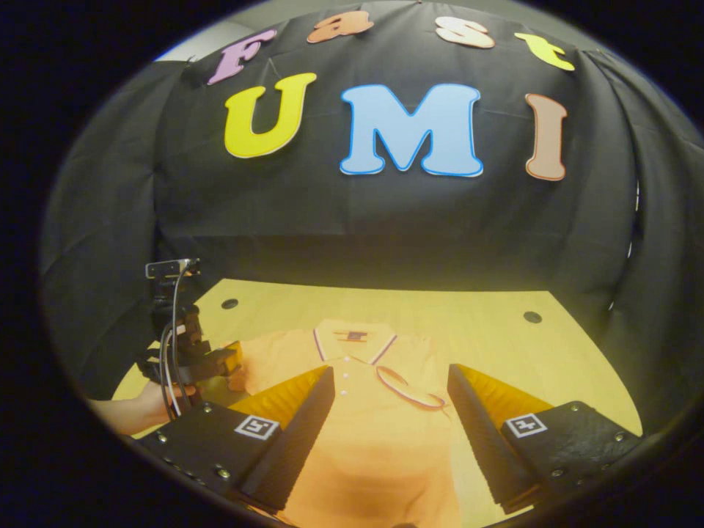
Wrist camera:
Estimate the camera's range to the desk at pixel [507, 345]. 37.9cm
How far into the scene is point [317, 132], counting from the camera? 52.9cm
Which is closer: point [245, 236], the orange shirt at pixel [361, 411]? the orange shirt at pixel [361, 411]
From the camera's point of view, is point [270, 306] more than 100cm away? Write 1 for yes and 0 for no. 0
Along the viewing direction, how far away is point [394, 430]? 25.2cm
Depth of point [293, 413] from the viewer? 8.7cm
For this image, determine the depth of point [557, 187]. 42.2cm
